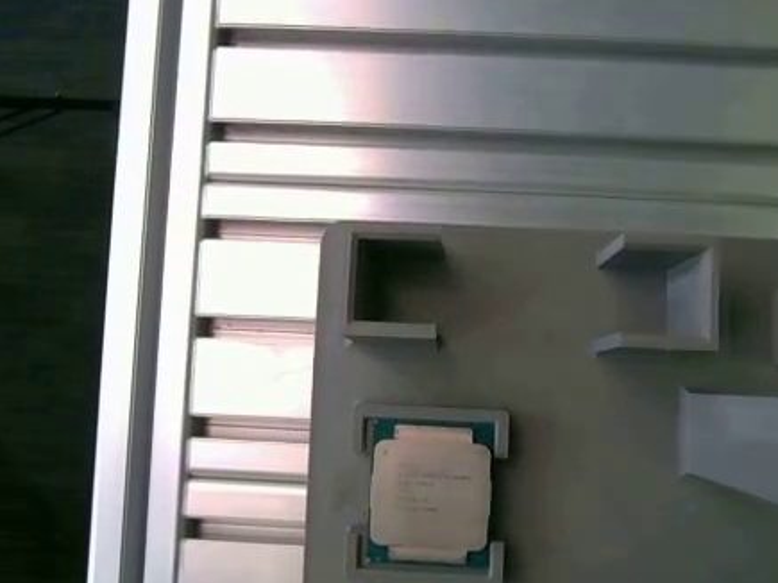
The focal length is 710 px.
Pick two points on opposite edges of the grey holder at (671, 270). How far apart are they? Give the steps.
True span ≈ 3.8 cm
Opposite edges: (655, 349), (658, 236)
Span in the image = sqrt((658 - 655)^2 + (349 - 236)^2) = 113 px
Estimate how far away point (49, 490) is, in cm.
112.3
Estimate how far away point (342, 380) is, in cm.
27.4
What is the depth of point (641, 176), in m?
0.28
